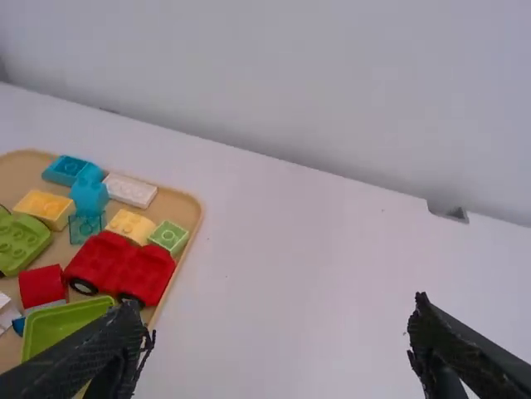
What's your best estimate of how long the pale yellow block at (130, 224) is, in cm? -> 4.4 centimetres.
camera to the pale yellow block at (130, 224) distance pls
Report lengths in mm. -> 359 millimetres.
